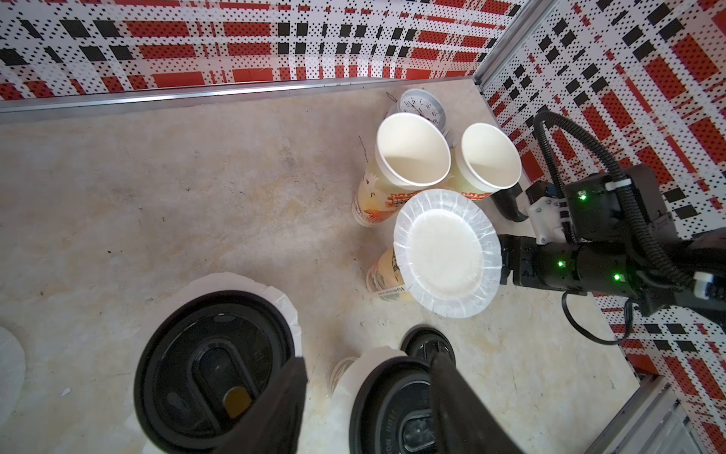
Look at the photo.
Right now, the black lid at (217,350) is 4.4 in from the gripper tips.
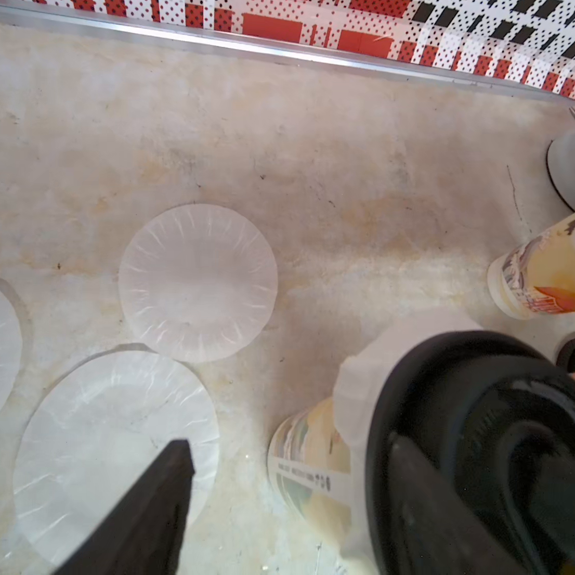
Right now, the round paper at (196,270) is 7.8 in from the gripper tips.
